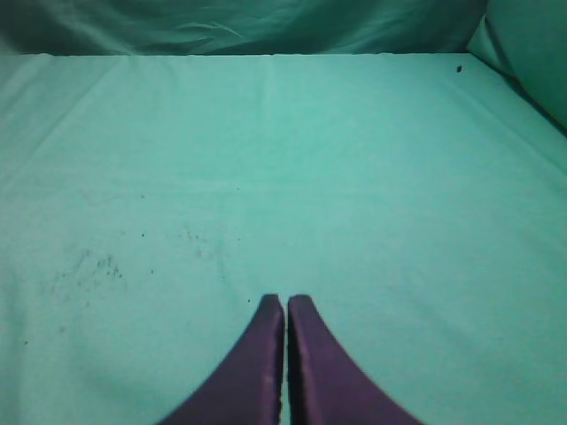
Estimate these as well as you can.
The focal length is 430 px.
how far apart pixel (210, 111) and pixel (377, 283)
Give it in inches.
The distance is about 12.4 inches.
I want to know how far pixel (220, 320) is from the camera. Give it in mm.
Estimated at 284 millimetres.
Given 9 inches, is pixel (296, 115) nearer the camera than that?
Nope.
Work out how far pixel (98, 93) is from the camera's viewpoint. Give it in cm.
57.6 centimetres from the camera.
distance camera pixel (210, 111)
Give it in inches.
20.7 inches from the camera.
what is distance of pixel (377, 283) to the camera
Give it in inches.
Roughly 12.0 inches from the viewpoint.
